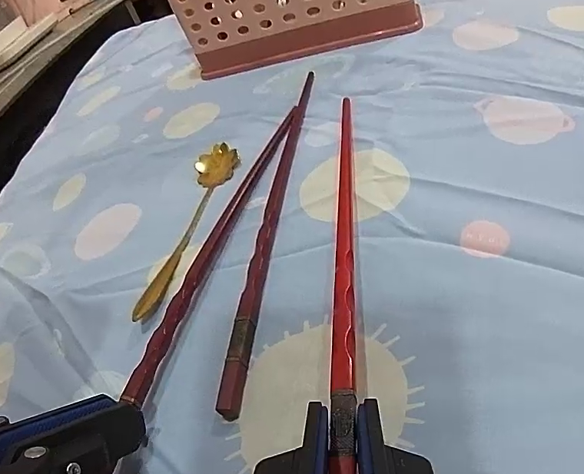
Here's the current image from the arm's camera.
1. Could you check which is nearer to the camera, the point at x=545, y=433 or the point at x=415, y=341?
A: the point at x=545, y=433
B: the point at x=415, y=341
A
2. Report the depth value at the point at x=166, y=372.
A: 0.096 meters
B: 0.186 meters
B
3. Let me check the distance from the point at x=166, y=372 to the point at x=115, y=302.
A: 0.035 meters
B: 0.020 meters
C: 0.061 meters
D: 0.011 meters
C
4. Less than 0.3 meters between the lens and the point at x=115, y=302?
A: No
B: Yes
B
